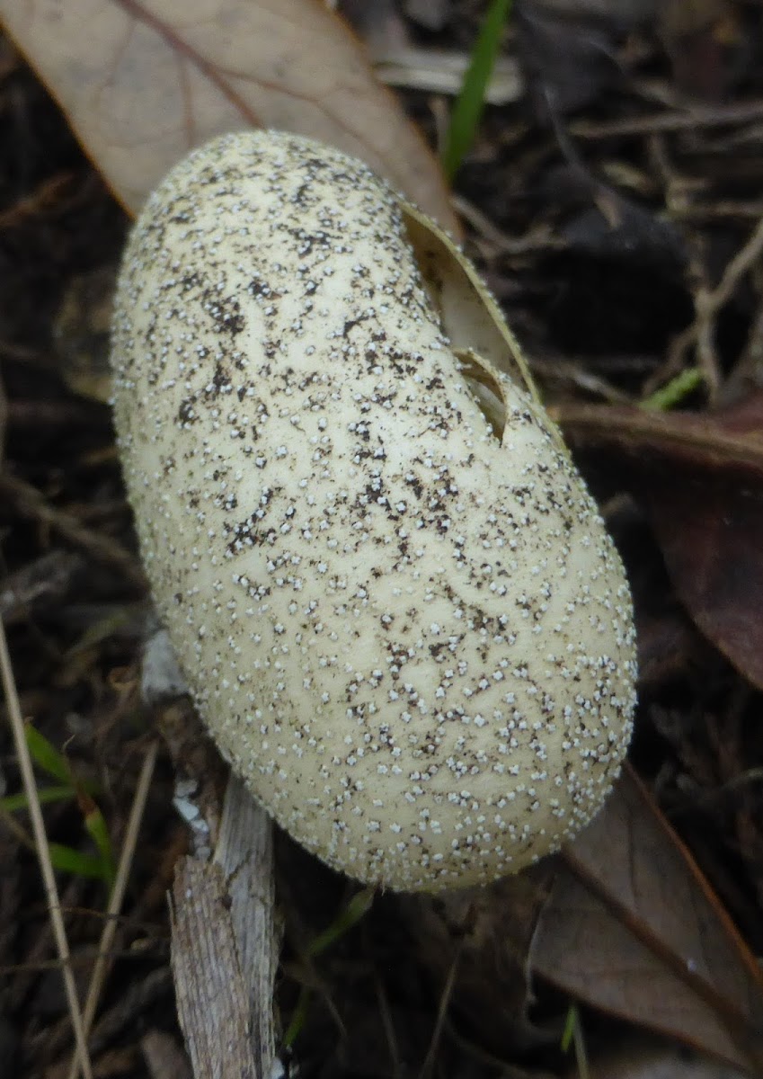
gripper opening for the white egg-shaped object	18 mm
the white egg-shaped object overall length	32 mm
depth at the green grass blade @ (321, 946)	66 mm
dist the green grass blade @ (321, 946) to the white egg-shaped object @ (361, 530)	21 mm
